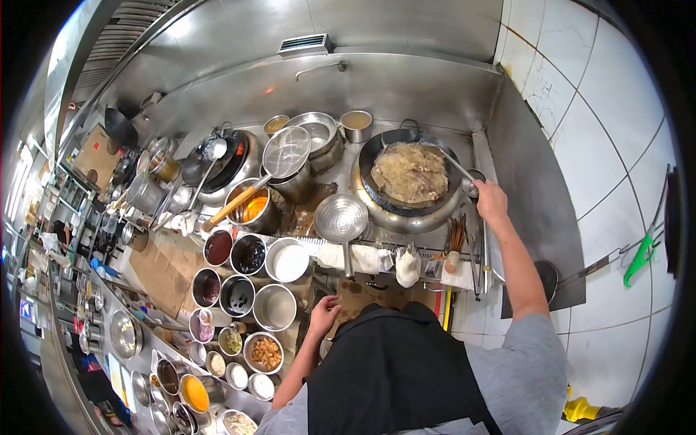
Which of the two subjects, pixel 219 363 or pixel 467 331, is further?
pixel 467 331

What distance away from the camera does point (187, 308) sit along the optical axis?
4.901ft

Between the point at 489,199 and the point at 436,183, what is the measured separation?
1.288 feet

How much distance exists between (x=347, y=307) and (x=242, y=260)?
0.838 m

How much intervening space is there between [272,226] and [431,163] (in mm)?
758

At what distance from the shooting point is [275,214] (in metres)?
0.983

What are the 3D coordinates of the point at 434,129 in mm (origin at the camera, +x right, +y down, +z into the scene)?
(527, -533, 1118)

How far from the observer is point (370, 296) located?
4.741 feet

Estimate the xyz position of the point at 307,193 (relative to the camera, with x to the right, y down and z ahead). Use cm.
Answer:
(-16.7, -13.5, 103.6)

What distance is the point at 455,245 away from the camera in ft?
2.612

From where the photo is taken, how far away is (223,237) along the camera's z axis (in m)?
0.857

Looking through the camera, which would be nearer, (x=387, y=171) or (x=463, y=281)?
(x=463, y=281)

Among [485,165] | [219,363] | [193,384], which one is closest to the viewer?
[193,384]

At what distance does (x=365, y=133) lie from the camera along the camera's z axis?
1129mm

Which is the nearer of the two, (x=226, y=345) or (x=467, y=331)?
(x=226, y=345)

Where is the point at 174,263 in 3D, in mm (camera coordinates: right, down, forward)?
(-1648, 401, 1693)

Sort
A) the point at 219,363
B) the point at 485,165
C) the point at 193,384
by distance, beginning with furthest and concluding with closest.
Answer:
the point at 485,165
the point at 219,363
the point at 193,384

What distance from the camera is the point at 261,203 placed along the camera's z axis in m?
0.989

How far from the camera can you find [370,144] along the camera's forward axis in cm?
89.8

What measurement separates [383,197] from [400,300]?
81.5 centimetres

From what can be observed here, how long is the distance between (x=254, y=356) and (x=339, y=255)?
54.3 cm

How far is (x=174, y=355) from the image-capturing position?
2.275 ft

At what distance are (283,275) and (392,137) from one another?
0.757 m
